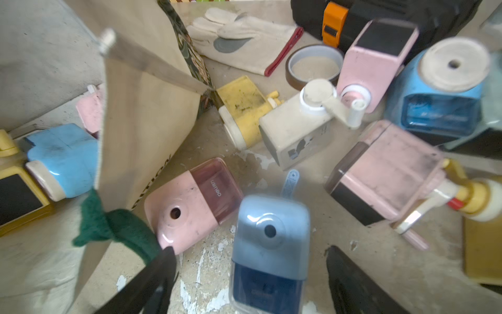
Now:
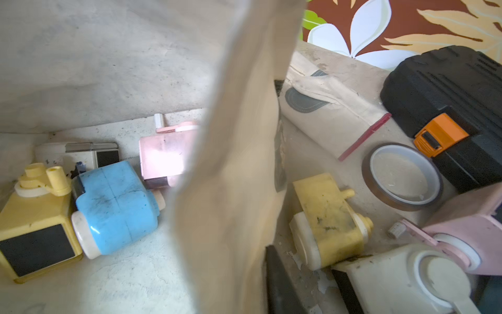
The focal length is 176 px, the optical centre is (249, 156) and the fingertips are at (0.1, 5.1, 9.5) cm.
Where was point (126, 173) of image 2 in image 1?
[74, 130]
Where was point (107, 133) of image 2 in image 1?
[53, 122]
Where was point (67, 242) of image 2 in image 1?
[30, 192]
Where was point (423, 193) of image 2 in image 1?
[334, 73]
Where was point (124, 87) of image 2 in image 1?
[46, 60]
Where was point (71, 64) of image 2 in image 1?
out of view
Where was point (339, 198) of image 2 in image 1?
[253, 88]
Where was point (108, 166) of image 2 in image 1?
[54, 128]
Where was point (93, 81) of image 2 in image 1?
[13, 58]
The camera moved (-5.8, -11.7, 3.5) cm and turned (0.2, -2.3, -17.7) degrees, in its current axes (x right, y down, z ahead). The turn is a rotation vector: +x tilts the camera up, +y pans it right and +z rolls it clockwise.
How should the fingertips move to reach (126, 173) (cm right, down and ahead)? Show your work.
Match in image 1: (74, 130)
Lens distortion: small
Without the rotation = (74, 130) rotated by (-0.2, 2.3, 17.7) degrees = (103, 83)
Shift in y = 83 - 173 = -90 px
Pixels from centre = 83 - 156 = -73 px
Depth = (focal length * move down - pixels from centre * move ahead) / shift = (176 * (-11.7) - (-73) * 3.5) / (-90) = (-2059.2 - (-255.5)) / (-90) = -1803.7 / (-90) = 20.0 cm
Right of the camera ~ -14.1 cm
Down from the camera ~ 1.8 cm
Offset = (right, down, depth) - fingertips = (-14.1, 1.8, 20.0) - (0.1, 5.1, 9.5) = (-14.2, -3.3, 10.5) cm
Between the fingers? no
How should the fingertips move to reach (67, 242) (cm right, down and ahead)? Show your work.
Match in image 1: (30, 192)
Lens distortion: small
Without the rotation = (30, 192) rotated by (-0.2, 2.3, 17.7) degrees = (46, 127)
Shift in y = 127 - 242 = -115 px
Pixels from centre = 127 - 156 = -29 px
Depth = (focal length * move down - pixels from centre * move ahead) / shift = (176 * (-11.7) - (-29) * 3.5) / (-115) = (-2059.2 - (-101.5)) / (-115) = -1957.7 / (-115) = 17.0 cm
Right of the camera ~ -17.7 cm
Down from the camera ~ 7.8 cm
Offset = (right, down, depth) - fingertips = (-17.7, 7.8, 17.0) - (0.1, 5.1, 9.5) = (-17.8, 2.7, 7.5) cm
Between the fingers? no
